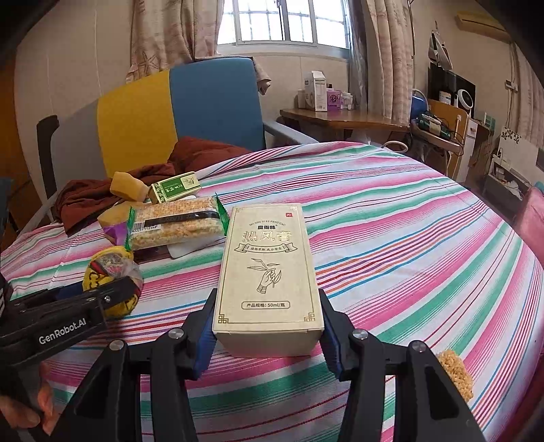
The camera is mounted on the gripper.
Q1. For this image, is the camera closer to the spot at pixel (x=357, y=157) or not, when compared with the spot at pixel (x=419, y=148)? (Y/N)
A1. Y

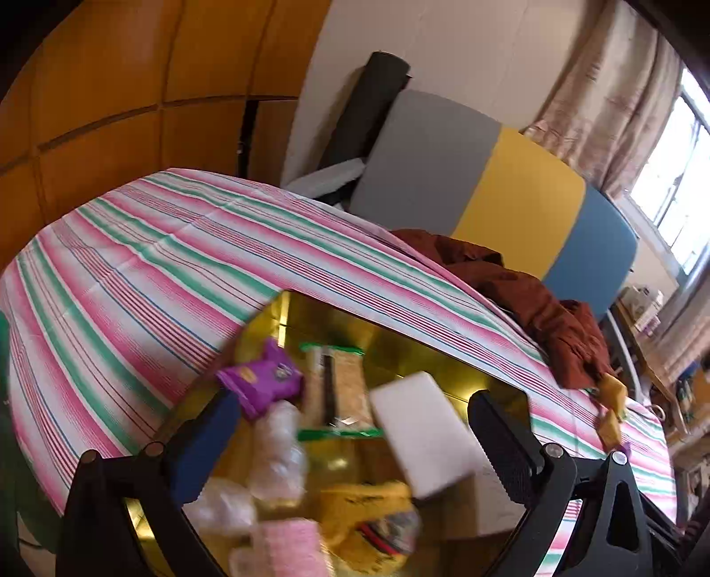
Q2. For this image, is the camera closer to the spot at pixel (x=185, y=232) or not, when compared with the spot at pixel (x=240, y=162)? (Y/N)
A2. Y

